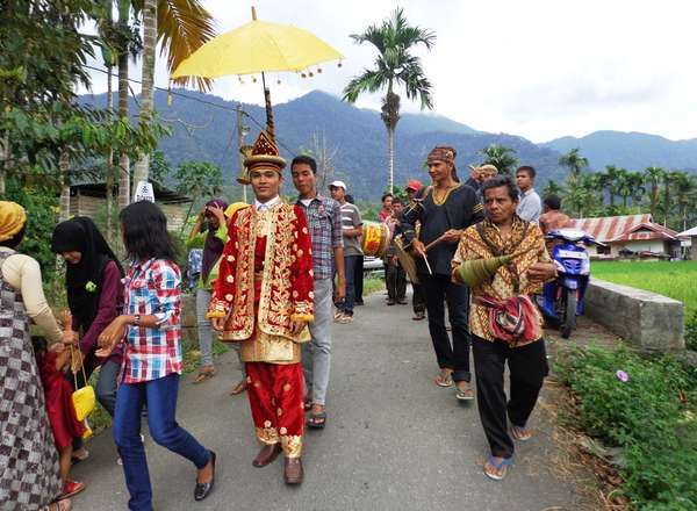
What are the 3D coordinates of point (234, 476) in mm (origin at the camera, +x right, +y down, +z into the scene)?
(-741, 1434, 2756)

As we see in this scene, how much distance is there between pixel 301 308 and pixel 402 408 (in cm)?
143

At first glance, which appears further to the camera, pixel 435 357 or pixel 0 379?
pixel 435 357

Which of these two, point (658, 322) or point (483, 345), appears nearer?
point (483, 345)

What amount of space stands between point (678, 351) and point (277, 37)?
4695mm

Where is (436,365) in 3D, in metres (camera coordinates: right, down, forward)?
(0.93, 1.16, 4.49)

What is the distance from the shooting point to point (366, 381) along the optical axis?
4.14 meters

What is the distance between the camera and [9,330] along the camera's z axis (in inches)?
91.3

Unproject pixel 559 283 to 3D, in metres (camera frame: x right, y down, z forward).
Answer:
(2.49, 0.34, 5.02)

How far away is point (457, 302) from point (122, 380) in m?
2.58

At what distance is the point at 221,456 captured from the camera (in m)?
3.00

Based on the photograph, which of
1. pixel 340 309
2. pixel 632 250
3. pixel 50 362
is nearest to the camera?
pixel 50 362

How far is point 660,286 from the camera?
7.50 m

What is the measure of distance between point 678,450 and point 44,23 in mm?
5630

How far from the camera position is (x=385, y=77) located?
18.5m

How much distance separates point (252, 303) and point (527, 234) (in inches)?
71.9

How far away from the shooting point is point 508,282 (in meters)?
2.73

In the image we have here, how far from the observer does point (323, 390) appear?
329 cm

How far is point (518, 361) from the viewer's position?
274 cm

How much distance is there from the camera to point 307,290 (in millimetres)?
2779

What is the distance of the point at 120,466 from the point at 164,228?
1.83 metres

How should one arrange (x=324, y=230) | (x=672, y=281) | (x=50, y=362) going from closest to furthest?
(x=50, y=362), (x=324, y=230), (x=672, y=281)

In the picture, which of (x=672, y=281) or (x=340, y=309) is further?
(x=672, y=281)
